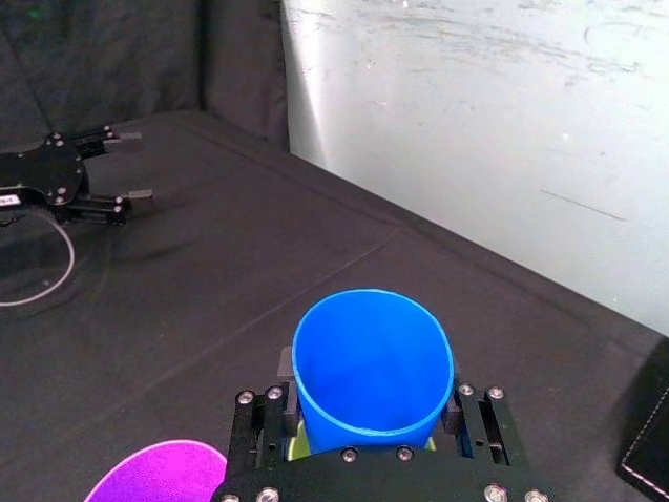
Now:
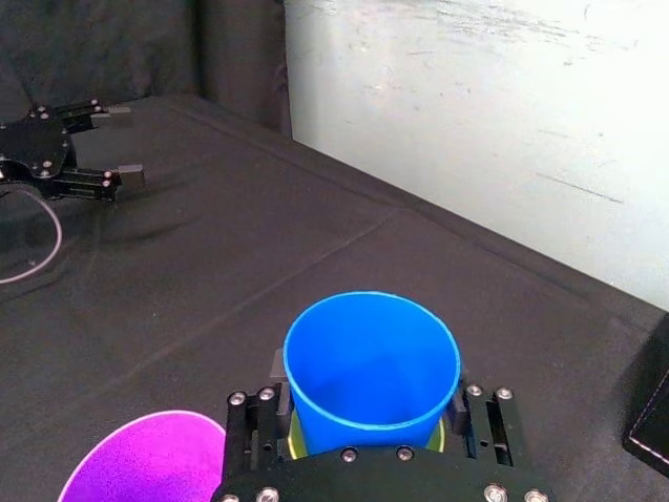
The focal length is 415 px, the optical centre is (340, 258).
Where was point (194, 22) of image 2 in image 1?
[203, 40]
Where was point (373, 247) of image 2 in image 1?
[375, 268]
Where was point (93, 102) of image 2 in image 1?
[106, 128]
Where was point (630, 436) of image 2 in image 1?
[623, 463]
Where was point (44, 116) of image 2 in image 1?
[60, 143]
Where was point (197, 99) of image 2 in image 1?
[205, 115]
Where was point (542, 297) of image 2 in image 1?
[540, 320]
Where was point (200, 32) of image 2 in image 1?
[208, 49]
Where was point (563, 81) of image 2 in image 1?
[564, 100]
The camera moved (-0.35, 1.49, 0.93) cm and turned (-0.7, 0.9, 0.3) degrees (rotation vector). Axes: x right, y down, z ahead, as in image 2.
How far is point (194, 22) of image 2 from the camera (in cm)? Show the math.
Same point in image 1: (203, 40)
Lens distortion: small
Corrected for the turn = (203, 40) rotated by (0.7, -0.9, -0.3) degrees = (194, 33)
Parallax in y = 33 - 22 = 11 px
Pixels from centre = 33 - 258 = -225 px
Depth = (focal length × move down - pixels from centre × move ahead) / parallax = (415 × 1.49 - (-225) × 0.93) / 11 = (618.35 - (-209.25)) / 11 = 827.6 / 11 = 75.2 cm
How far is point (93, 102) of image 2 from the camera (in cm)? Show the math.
Same point in image 1: (106, 128)
Lens distortion: small
Corrected for the turn = (106, 128) rotated by (0.7, -0.9, -0.3) degrees = (96, 122)
Parallax in y = 122 - 102 = 20 px
Pixels from centre = 122 - 258 = -136 px
Depth = (focal length × move down - pixels from centre × move ahead) / parallax = (415 × 1.49 - (-136) × 0.93) / 20 = (618.35 - (-126.48)) / 20 = 744.83 / 20 = 37.2 cm
